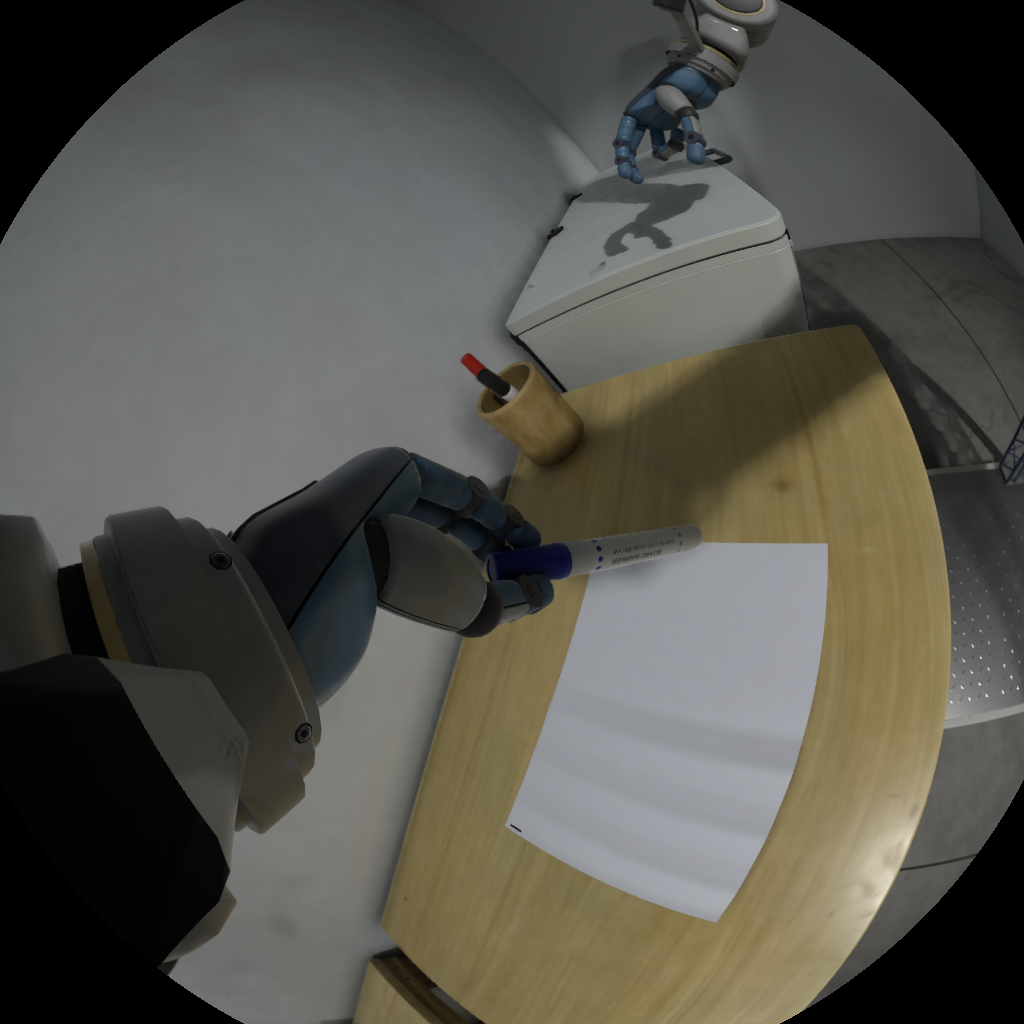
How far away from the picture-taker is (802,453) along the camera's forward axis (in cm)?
22.1

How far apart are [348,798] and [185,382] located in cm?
44.2

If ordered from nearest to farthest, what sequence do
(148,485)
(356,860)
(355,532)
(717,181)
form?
(355,532), (148,485), (356,860), (717,181)

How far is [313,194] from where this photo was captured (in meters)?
0.26

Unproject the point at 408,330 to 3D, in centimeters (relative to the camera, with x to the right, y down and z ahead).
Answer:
(-12.6, -22.0, 37.1)

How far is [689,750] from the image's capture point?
181 mm

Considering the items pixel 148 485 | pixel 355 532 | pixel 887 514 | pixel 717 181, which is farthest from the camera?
pixel 717 181

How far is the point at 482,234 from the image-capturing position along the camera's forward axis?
0.48 metres

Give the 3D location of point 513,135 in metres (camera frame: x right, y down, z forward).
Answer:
(0.005, -1.142, 0.610)

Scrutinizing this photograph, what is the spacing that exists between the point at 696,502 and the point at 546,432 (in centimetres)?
18.1

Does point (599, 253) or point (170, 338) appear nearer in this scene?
point (170, 338)

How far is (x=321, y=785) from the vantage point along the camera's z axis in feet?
0.79

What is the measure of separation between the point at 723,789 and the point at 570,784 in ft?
0.41

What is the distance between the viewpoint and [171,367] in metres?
0.18

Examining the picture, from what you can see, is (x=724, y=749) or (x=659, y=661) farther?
(x=659, y=661)

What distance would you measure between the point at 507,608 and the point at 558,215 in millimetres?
1037

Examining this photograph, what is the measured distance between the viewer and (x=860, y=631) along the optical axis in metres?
0.14

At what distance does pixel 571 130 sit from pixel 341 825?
239.1 centimetres

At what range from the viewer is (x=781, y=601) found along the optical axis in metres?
0.19

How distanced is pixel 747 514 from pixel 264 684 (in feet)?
1.00

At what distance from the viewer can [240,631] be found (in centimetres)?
3.7

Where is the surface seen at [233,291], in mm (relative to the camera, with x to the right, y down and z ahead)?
(-273, -216, 214)
